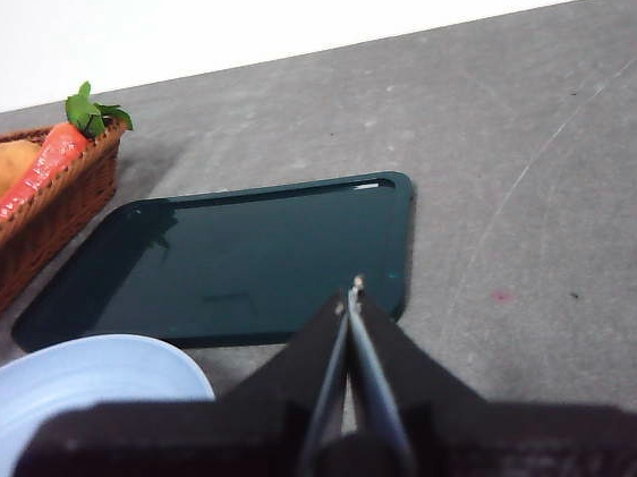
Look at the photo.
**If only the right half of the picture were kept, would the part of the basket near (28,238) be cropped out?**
yes

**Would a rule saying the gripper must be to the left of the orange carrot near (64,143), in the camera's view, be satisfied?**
no

